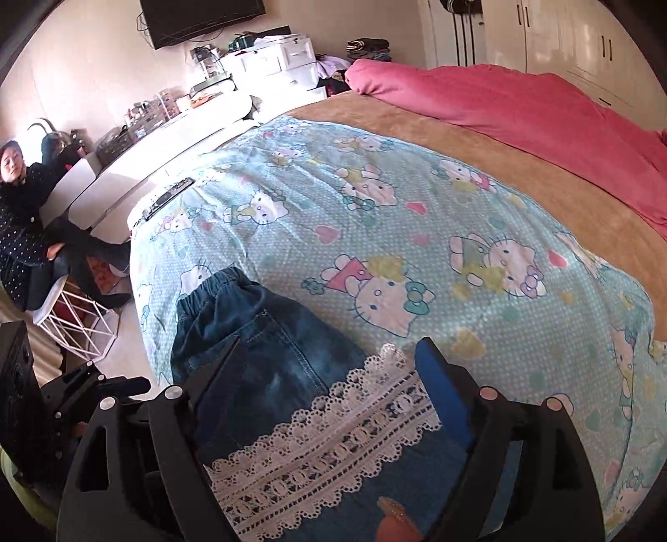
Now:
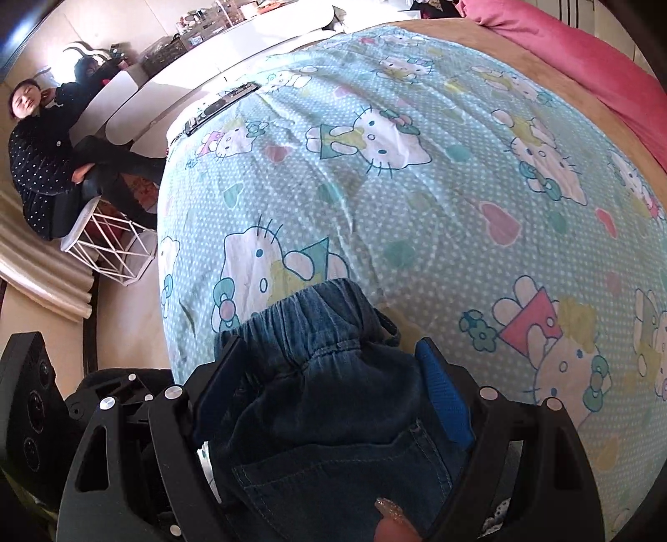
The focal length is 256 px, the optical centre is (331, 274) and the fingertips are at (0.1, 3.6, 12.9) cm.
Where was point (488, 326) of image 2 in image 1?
[318, 283]
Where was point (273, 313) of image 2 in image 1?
[204, 283]
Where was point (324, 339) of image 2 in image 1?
[223, 282]
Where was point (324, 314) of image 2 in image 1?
[223, 275]
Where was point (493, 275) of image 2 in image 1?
[320, 259]
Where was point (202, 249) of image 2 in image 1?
[167, 284]
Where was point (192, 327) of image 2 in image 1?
[163, 328]
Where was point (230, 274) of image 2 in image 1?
[185, 291]
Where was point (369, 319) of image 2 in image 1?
[242, 276]
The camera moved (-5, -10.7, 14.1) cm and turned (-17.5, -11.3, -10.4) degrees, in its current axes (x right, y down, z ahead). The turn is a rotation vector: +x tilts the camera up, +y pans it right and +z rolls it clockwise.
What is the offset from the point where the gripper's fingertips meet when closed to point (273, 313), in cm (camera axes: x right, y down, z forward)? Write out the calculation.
Match in image 1: (204, 283)
Lens distortion: small
With the camera's turn undone = (204, 283) rotated by (17.5, 11.3, 10.4) degrees = (265, 187)
Disparity in y = 187 - 313 = -126 px
Pixels from centre = 187 - 274 = -87 px
Depth = (focal length * move down - pixels from centre * move ahead) / disparity = (256 * (-10.7) - (-87) * 14.1) / (-126) = (-2739.2 - (-1226.7)) / (-126) = -1512.5 / (-126) = 12.0 cm
Right of the camera = (x - centre x) * depth / focal length = (273 - 331) * 12.0 / 256 = -2.7 cm
Down from the camera = (y - centre y) * depth / focal length = (313 - 274) * 12.0 / 256 = 1.8 cm
Offset = (right, down, depth) - fingertips = (-2.7, 1.8, 12.0) - (0.1, 3.6, 12.9) = (-2.8, -1.8, -0.9) cm
Between the fingers? no
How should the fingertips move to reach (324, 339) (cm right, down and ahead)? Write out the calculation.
Match in image 1: (223, 282)
Lens distortion: small
With the camera's turn undone = (223, 282) rotated by (17.5, 11.3, 10.4) degrees = (282, 189)
Disparity in y = 189 - 339 = -150 px
Pixels from centre = 189 - 274 = -85 px
Depth = (focal length * move down - pixels from centre * move ahead) / disparity = (256 * (-10.7) - (-85) * 14.1) / (-150) = (-2739.2 - (-1198.5)) / (-150) = -1540.7 / (-150) = 10.3 cm
Right of the camera = (x - centre x) * depth / focal length = (324 - 331) * 10.3 / 256 = -0.3 cm
Down from the camera = (y - centre y) * depth / focal length = (339 - 274) * 10.3 / 256 = 2.6 cm
Offset = (right, down, depth) - fingertips = (-0.3, 2.6, 10.3) - (0.1, 3.6, 12.9) = (-0.4, -1.0, -2.6) cm
Between the fingers? maybe
